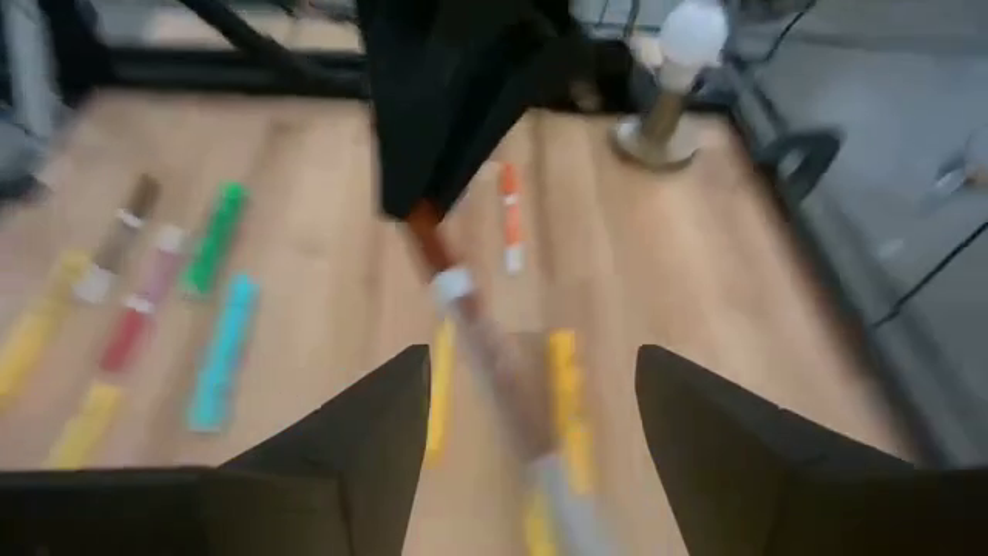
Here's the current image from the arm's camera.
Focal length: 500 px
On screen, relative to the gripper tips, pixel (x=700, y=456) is lower.
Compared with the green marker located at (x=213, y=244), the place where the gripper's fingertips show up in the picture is lower.
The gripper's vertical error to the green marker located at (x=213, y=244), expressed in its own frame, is 6 centimeters down.
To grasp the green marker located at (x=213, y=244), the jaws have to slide left.
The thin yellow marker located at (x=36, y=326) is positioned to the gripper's left.
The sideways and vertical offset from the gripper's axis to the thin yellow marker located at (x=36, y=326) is 34 centimeters to the left and 10 centimeters down.
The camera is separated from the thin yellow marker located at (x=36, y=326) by 36 centimeters.
